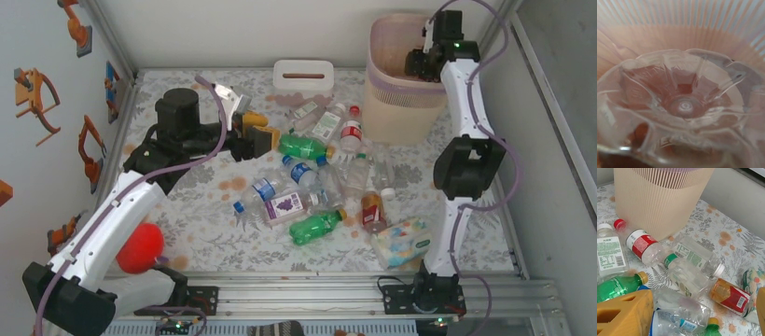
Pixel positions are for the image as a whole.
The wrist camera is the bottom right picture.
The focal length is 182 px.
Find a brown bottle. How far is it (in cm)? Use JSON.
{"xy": [731, 295], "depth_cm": 43.2}
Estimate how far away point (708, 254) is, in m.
0.498
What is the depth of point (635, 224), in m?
0.513
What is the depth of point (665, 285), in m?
0.459
